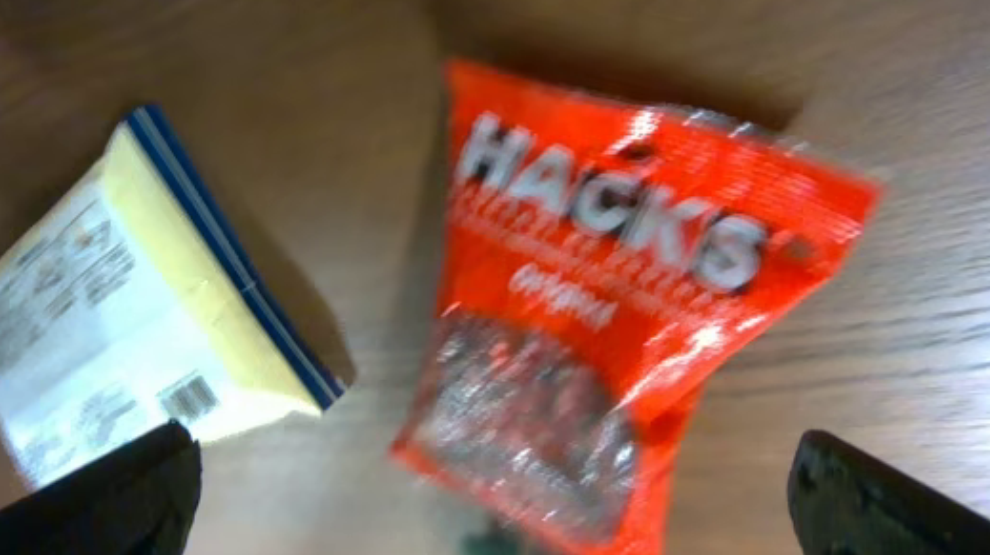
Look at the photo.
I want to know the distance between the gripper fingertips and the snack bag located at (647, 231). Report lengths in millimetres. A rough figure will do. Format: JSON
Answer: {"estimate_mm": 89}
